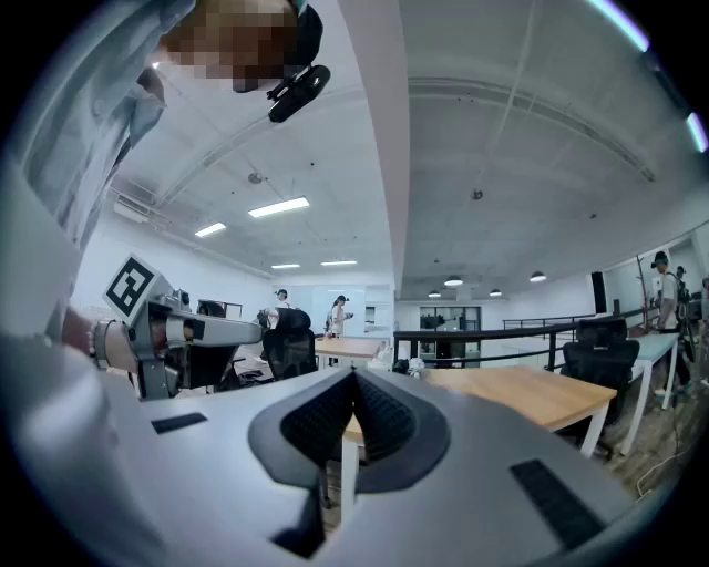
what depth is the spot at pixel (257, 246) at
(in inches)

219 inches

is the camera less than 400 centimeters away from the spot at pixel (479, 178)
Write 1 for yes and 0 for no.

1

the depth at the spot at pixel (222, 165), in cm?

225 centimeters

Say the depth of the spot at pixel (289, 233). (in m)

4.85 meters

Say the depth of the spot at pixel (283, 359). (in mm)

952 millimeters

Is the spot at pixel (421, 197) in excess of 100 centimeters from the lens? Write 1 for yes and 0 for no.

1

